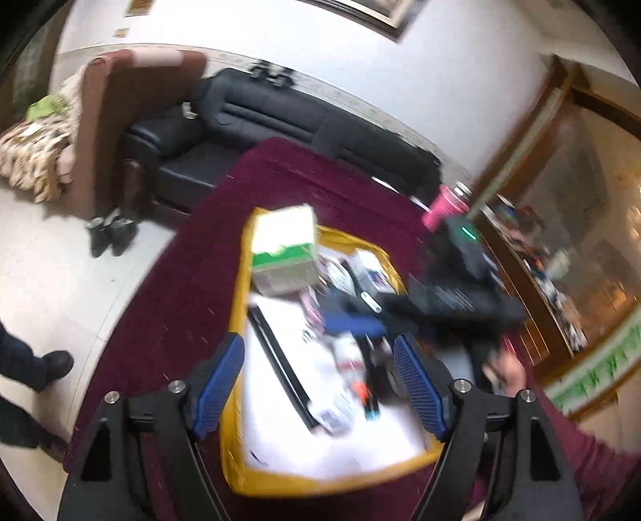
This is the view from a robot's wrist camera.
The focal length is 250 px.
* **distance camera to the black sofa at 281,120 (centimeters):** 128.0
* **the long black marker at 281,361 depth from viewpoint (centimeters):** 22.1
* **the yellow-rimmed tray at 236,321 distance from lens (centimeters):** 20.5
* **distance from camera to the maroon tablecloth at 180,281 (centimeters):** 22.6
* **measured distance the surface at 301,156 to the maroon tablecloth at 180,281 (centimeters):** 53.0
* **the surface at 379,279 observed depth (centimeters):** 33.7
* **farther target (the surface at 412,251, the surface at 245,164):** surface at 412,251
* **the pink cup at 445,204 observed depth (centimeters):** 65.3
